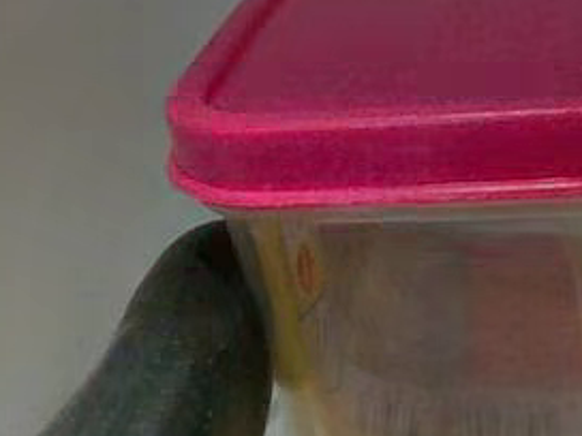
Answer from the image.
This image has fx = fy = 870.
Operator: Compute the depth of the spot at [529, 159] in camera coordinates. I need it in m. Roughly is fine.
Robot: 0.07
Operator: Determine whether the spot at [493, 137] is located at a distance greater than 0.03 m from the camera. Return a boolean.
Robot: True
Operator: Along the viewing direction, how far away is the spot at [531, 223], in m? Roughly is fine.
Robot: 0.07
